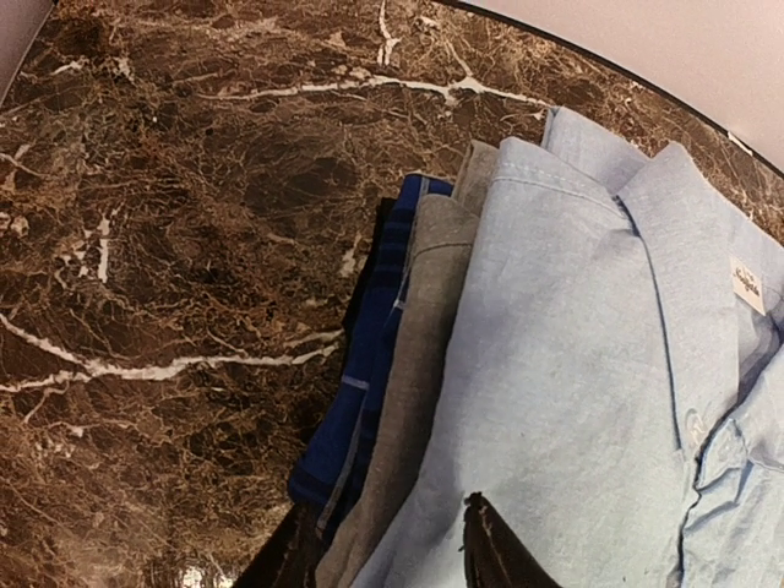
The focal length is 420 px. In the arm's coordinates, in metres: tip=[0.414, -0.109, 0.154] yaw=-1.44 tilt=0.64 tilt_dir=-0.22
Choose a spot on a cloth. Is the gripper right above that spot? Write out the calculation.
Cloth: pixel (610, 409)
Spot straight below the gripper: (348, 463)
Gap right in the image ≈ 0.067 m
Gap up in the image ≈ 0.021 m
Image right, in the arm's axes = (cos(yaw), sin(yaw)) = (cos(-1.44), sin(-1.44)) = (0.130, -0.991)
Image up, in the arm's axes = (-sin(yaw), cos(yaw)) = (0.991, 0.130)
Move = gap right × image right + gap up × image up = 0.067 × (0.130, -0.991) + 0.021 × (0.991, 0.130) = (0.030, -0.064) m
Goal = tip + move = (0.414, -0.109) + (0.030, -0.064) = (0.444, -0.173) m
Length of the move = √(0.030² + (-0.064)²) = 0.071 m
Lined up (within 0.02 m)? 0.071 ≥ 0.02, so no
